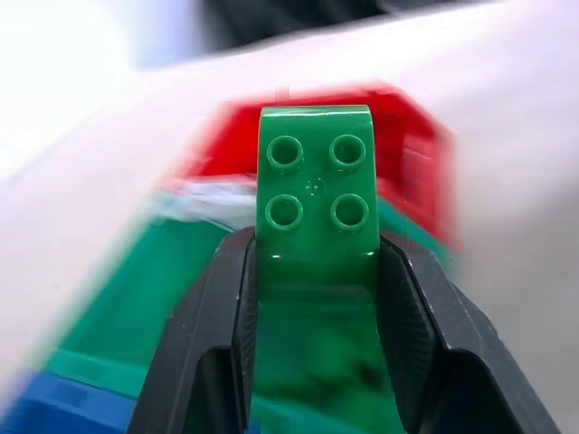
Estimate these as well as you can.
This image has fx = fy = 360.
Next: overall length of the green block located at (317, 228). Report lengths in centimetres.
Best guess, 4.7 cm.
Tell me how far into the scene the blue block located at (55, 406) sits, measured from the camera. Report lengths in centimetres.
It's roughly 15.2 cm from the lens.
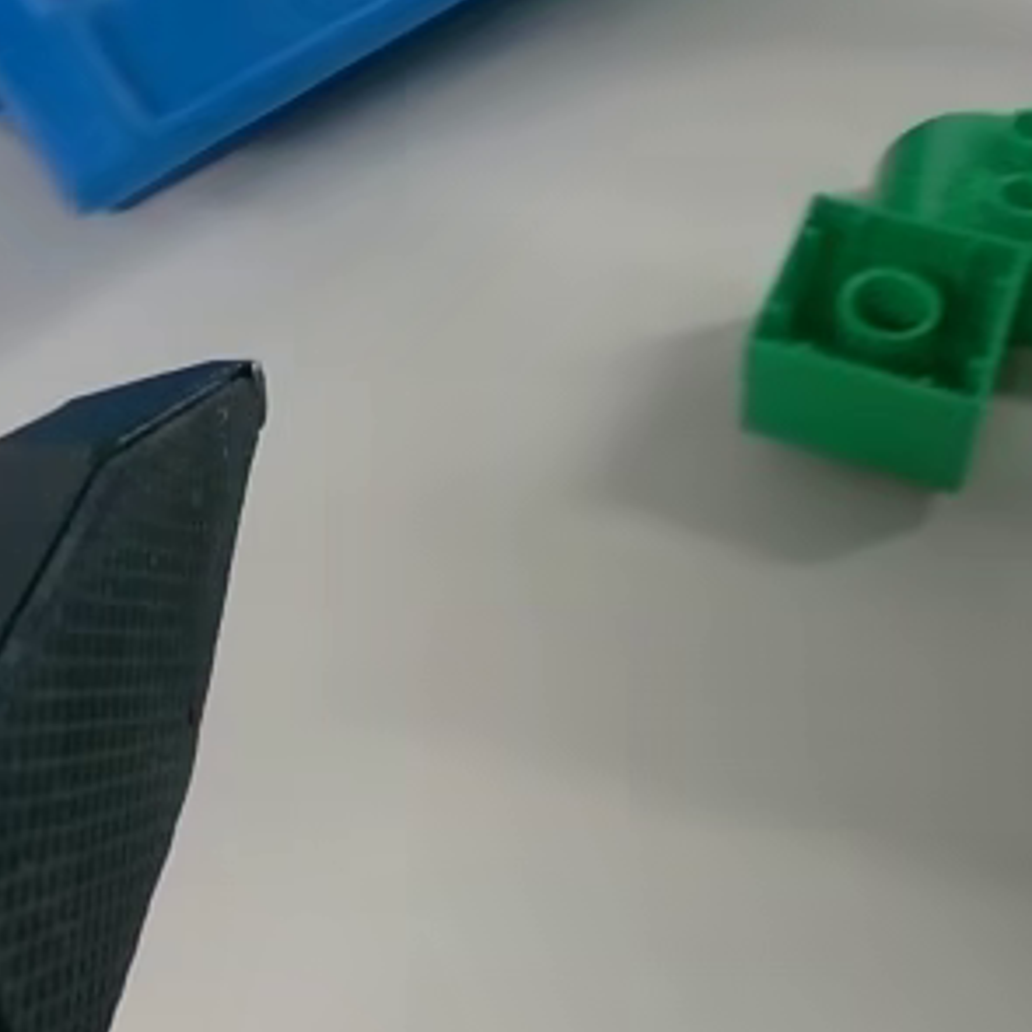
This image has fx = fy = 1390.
Tell me how far into the scene the green block located at (876, 351) sits, measured from the camera. Report lengths in centimetres.
It's roughly 18.2 cm from the lens.
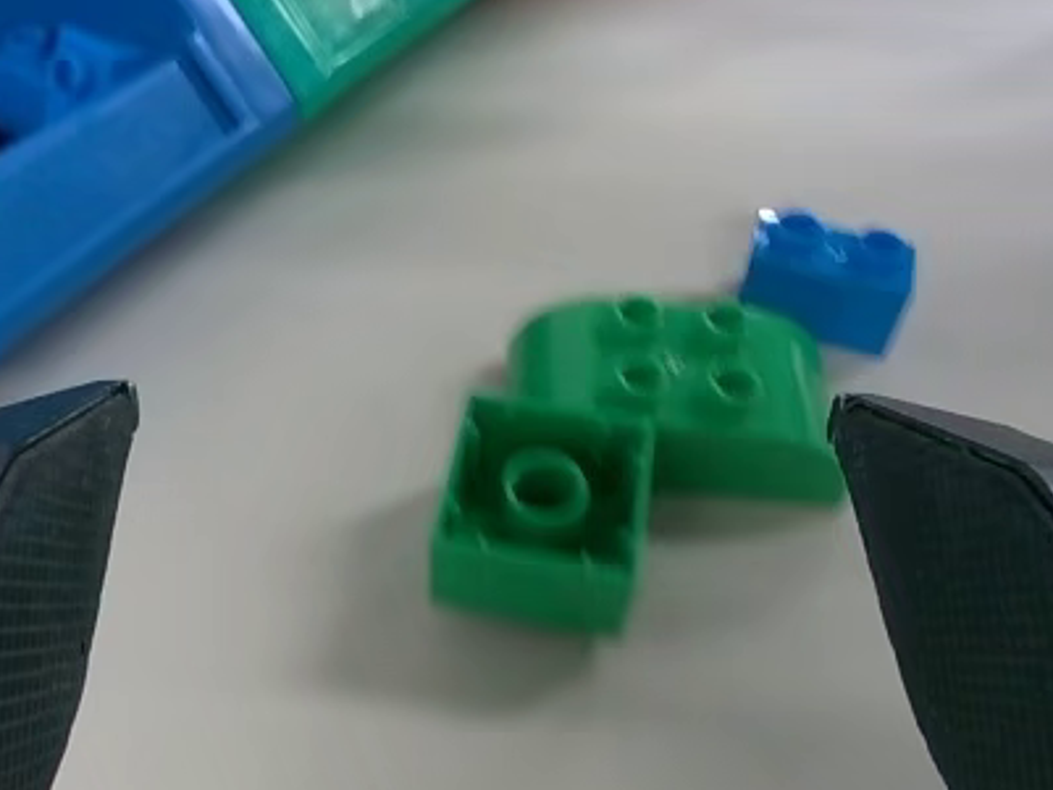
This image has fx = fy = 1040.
Tell me how far into the scene the green block located at (537, 544) sits, measured from the camera. Report lengths in centimetres.
It's roughly 16.4 cm from the lens.
